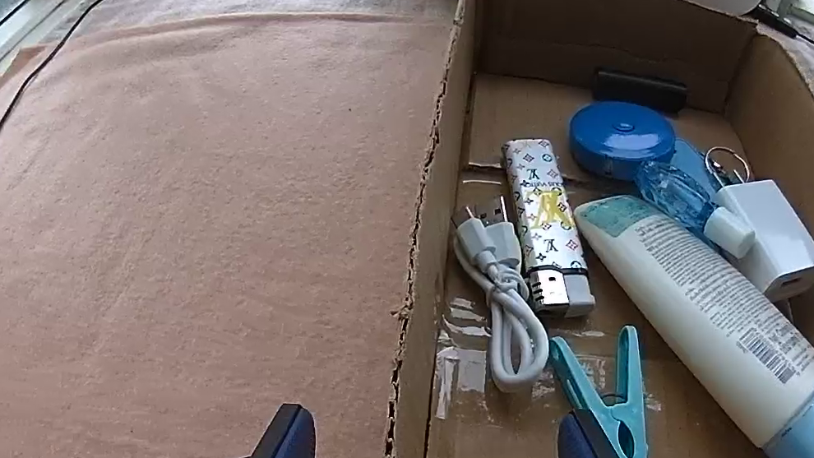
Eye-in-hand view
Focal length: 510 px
The patterned lighter at (546, 226) reaches the cardboard box at (432, 183) after moving, by the camera's directions, 4.3 centimetres left, 0.8 centimetres up and 4.4 centimetres back.
If the cardboard box at (432, 183) were picked up and set down at the small blue bottle, it would have traveled across the image to the right.
Considering only the image's vertical axis, the way the teal clothespin lies from the cardboard box at (432, 183) is down.
